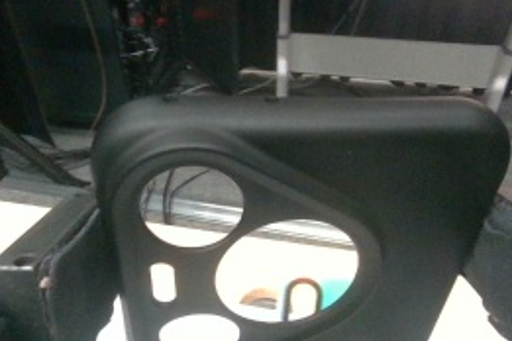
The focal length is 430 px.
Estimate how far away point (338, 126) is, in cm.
7.3
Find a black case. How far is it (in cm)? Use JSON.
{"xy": [379, 167], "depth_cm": 7.6}
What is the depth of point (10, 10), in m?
1.199
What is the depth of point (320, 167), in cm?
7.5
